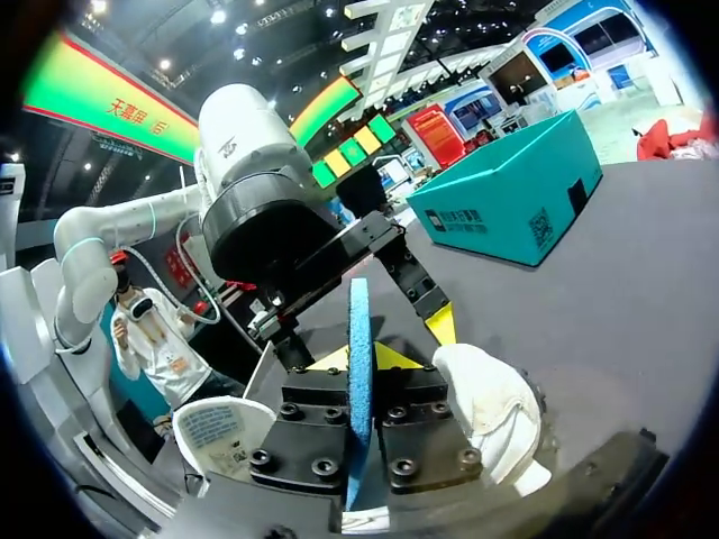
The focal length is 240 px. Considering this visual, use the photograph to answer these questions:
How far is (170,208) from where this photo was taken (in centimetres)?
43.4

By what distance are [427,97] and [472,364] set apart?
31.548 feet

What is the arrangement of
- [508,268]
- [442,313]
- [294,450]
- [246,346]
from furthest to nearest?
[246,346]
[508,268]
[442,313]
[294,450]

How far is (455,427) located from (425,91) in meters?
9.77

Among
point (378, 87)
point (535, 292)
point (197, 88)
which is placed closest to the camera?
point (535, 292)

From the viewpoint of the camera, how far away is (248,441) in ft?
0.33

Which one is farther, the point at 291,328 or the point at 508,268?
the point at 508,268

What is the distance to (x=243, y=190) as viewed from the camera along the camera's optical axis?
0.11 metres

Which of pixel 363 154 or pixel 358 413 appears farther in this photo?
pixel 363 154

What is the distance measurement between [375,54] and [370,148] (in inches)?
132.08

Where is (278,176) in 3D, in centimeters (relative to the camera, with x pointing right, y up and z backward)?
(-4.9, 4.6, -12.3)

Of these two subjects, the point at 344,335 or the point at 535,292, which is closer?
the point at 535,292

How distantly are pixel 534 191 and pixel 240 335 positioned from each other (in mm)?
2124

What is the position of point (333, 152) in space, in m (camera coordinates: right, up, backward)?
(-1.030, 3.444, -7.139)

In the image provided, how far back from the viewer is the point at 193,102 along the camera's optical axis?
3698 millimetres

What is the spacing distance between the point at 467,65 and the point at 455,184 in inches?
372.49

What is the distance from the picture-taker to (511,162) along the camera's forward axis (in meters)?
0.23

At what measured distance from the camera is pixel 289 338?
0.551ft

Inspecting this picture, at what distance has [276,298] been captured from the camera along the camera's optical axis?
0.17 metres

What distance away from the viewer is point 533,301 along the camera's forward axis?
0.711 feet

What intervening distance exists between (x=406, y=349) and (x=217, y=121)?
1.188 ft

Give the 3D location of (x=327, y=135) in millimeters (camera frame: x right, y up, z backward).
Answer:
(-1239, 4080, -7089)

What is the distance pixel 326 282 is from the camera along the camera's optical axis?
0.545ft
